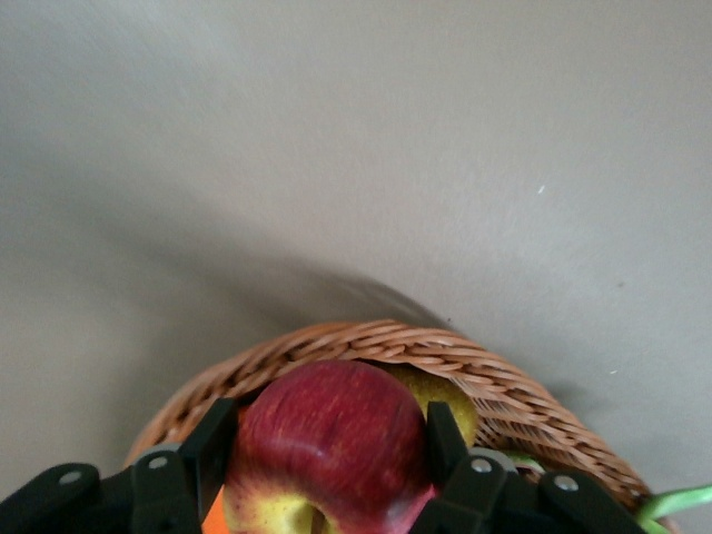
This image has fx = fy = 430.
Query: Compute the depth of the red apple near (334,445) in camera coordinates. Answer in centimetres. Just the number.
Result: 13.3
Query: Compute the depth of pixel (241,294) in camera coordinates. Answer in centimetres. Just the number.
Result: 24.6
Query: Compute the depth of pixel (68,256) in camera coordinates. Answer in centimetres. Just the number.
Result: 23.2
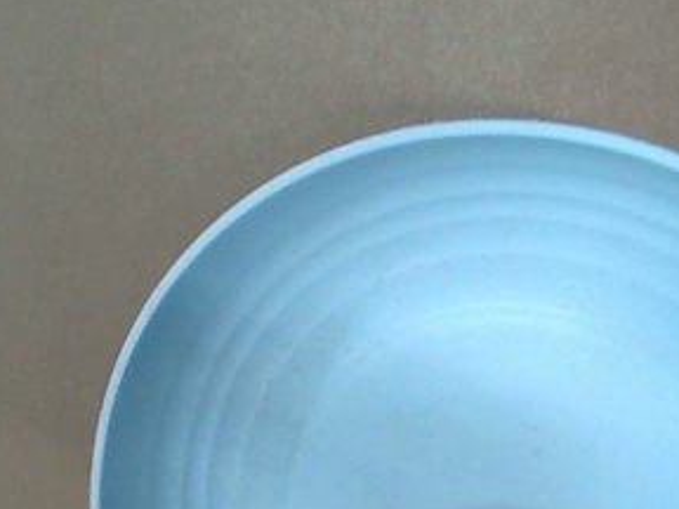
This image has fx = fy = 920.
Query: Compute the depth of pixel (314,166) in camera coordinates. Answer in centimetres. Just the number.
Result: 19.4
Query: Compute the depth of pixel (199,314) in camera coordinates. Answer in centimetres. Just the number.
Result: 21.3
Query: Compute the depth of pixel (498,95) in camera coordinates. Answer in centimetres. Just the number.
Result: 19.9
